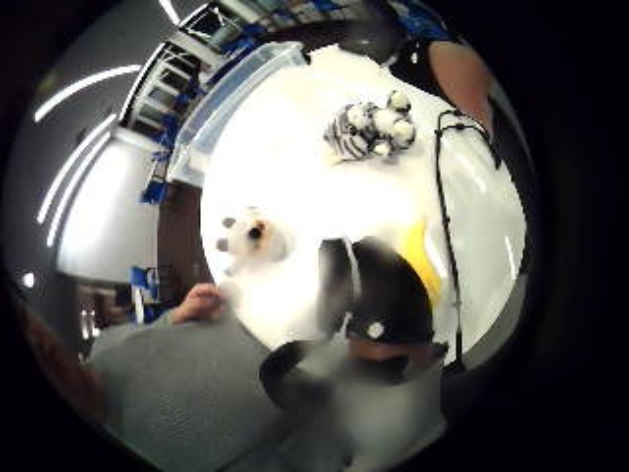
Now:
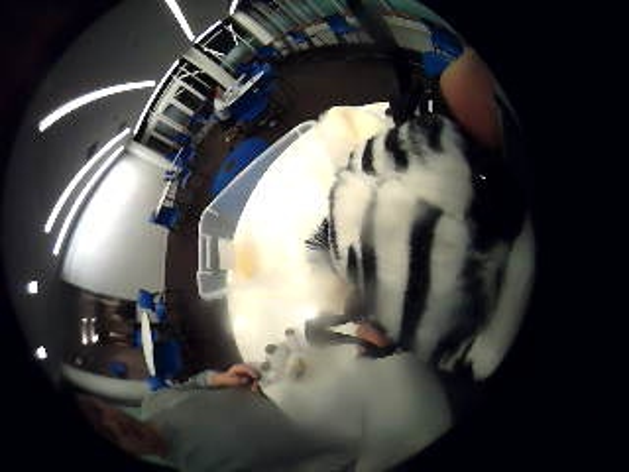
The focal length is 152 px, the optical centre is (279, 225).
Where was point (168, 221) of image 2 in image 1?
[156, 196]
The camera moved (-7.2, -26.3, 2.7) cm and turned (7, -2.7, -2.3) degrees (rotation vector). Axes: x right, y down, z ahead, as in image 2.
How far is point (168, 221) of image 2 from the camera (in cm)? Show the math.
Same point in image 1: (156, 196)
Lens distortion: too large to triangulate
Estimated depth ≈ 257.1 cm
